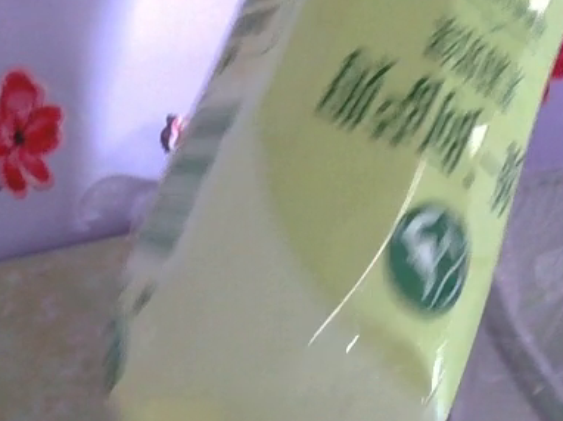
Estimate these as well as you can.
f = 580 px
Operator: Quick check: how far is the spot at pixel (276, 367) from the spot at pixel (518, 65)? Give it in centimetres. Format: JSON
Robot: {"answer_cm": 6.5}
Operator: what is distance of the spot at pixel (367, 309) to the camera
Give it in centimetres. Format: JSON
Robot: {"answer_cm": 8.5}
Operator: How long would a straight line from the spot at pixel (509, 18) to the spot at pixel (367, 309) be? Give it in centimetres. Format: JSON
Robot: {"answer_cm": 5.4}
Operator: Please compute the straight-line distance between the spot at pixel (432, 161) and the spot at pixel (436, 396). Give it in centimetres. Format: JSON
Robot: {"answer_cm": 3.7}
Operator: Estimate how far from the lens the spot at pixel (395, 359) is. Give it in centimetres. Format: JSON
Robot: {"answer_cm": 8.6}
Operator: Where along the depth axis is the spot at pixel (436, 396), counting from the camera? Give it in centimetres. Format: JSON
Robot: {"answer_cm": 8.9}
Operator: depth from camera for the spot at pixel (276, 367)
Give it in centimetres. Format: JSON
Robot: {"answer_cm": 8.4}
Operator: Please report the distance between the lens and the spot at pixel (518, 65). Give it in centimetres. Format: JSON
Robot: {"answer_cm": 9.9}
